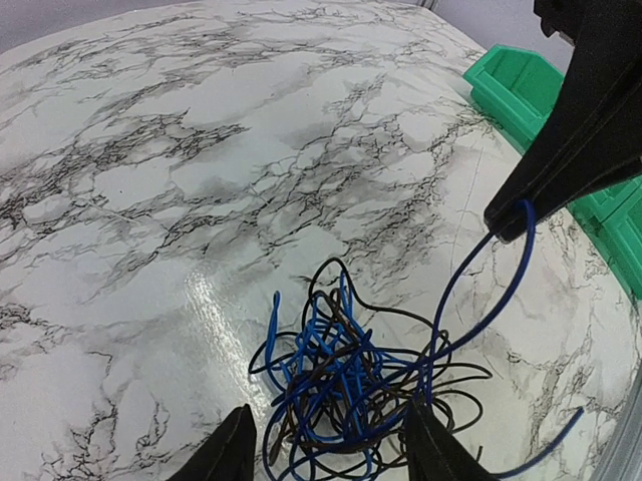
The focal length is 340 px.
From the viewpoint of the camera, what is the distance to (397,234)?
0.233 meters

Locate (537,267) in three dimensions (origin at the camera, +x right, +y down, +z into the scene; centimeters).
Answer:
(18.2, 1.7, 25.5)

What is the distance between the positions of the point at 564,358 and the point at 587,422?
5.9 centimetres

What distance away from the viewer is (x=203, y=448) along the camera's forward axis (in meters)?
0.068

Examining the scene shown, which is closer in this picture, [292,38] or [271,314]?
[271,314]

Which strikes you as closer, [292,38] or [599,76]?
[599,76]

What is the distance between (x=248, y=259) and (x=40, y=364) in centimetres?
13.9

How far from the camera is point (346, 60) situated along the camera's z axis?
0.354 meters

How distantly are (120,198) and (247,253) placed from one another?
9.6 cm

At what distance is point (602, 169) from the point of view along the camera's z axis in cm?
6.2

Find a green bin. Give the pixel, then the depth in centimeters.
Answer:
(522, 86), 43.6 centimeters

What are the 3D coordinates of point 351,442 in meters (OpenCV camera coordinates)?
(0.011, 0.087, 0.134)

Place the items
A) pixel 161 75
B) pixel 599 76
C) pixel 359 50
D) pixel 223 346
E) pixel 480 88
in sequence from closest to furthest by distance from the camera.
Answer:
pixel 599 76 → pixel 223 346 → pixel 161 75 → pixel 480 88 → pixel 359 50

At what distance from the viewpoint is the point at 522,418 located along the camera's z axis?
0.592ft

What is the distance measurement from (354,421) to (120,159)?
0.227m

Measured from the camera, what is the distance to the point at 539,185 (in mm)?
75

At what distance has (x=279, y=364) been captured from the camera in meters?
0.168

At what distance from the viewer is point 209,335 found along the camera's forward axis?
0.168m
